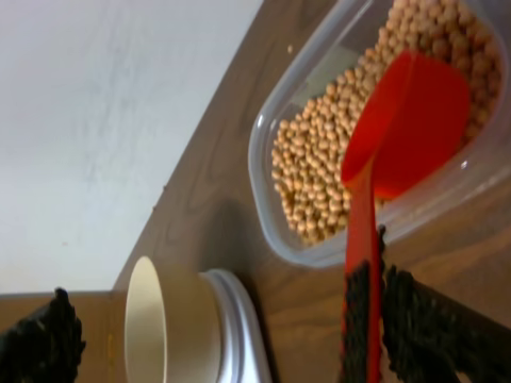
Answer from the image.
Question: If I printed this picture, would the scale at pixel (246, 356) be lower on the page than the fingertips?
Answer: yes

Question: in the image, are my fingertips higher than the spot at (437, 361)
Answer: yes

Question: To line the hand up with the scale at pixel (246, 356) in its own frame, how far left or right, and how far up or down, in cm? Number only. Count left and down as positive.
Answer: [-2.5, 20.4]

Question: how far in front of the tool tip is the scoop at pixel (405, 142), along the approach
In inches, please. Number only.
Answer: 2.4

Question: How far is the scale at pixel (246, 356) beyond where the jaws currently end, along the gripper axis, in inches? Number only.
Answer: 6.1

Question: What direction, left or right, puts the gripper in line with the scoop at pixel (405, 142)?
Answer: right

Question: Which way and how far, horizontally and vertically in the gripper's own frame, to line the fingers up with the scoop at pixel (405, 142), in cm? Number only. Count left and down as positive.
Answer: [-7.4, -3.1]

